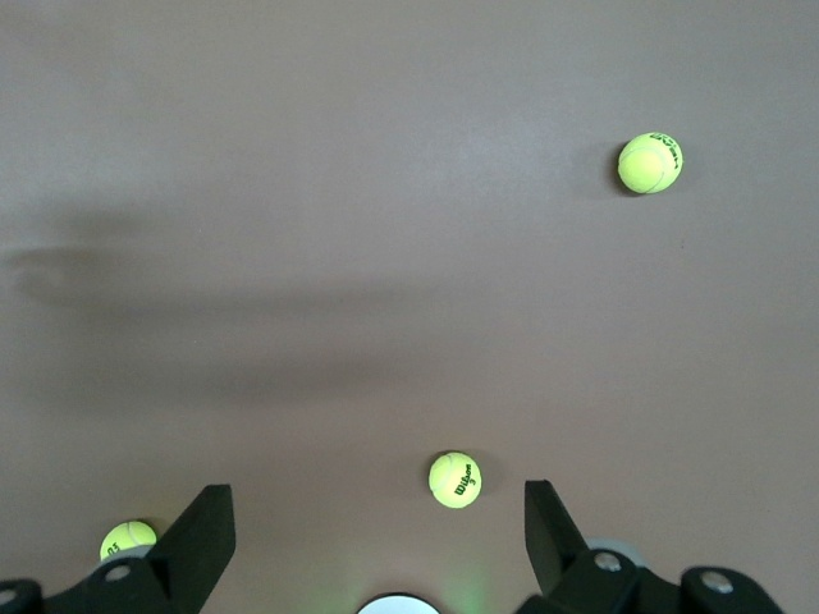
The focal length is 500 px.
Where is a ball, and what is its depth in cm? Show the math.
Position in the image: (649, 165)
Opposite edges: (650, 133), (650, 192)
Size in the image = 192 − 133 = 59 px
Actual size ≈ 6.4 cm
Depth = focal length × actual size ÷ size in the image = 500 × 6.4 ÷ 59 = 54.2 cm
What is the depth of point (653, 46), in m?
0.56
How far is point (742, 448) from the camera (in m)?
0.66
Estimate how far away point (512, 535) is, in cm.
69.7
